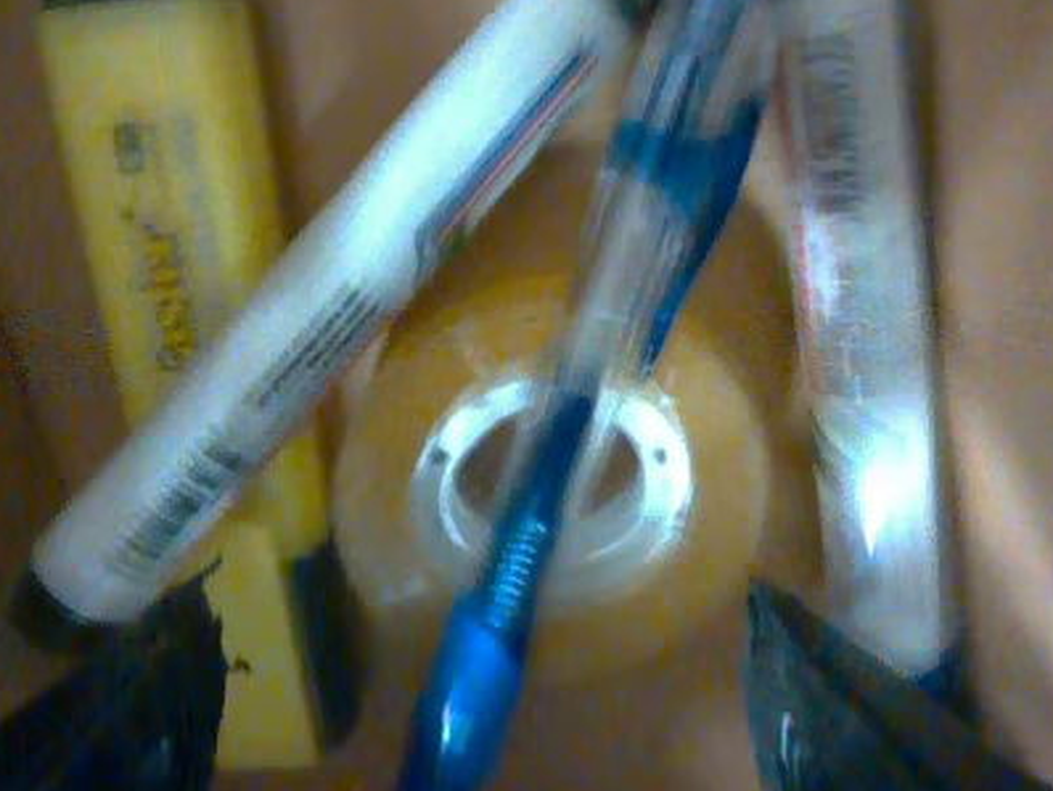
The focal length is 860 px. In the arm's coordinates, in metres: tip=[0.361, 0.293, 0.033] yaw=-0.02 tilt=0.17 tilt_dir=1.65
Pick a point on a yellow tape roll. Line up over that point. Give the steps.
Yellow tape roll: at (662, 533)
Going straight down, the gripper lands at: (487, 574)
Error right in the picture ≈ 0.023 m
Error up in the picture ≈ 0.001 m
Picture right, in the arm's axes = (cos(yaw), sin(yaw)) = (cos(-0.02), sin(-0.02)) = (1.000, -0.020)
Picture up, in the arm's axes = (-sin(yaw), cos(yaw)) = (0.020, 1.000)
Move = error right × picture right + error up × picture up = 0.023 × (1.000, -0.020) + 0.001 × (0.020, 1.000) = (0.023, 0.001) m
Target = tip + move = (0.361, 0.293) + (0.023, 0.001) = (0.384, 0.294) m
Length of the move = √(0.023² + 0.001²) = 0.023 m
Lined up before the move (within 0.02 m)? 0.023 ≥ 0.02, so no
